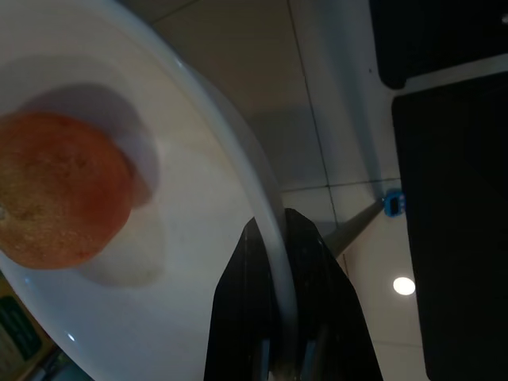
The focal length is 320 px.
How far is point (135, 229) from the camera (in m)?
0.15
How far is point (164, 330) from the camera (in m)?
0.15
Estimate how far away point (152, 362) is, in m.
0.15
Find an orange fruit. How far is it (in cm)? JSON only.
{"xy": [59, 190], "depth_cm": 11.6}
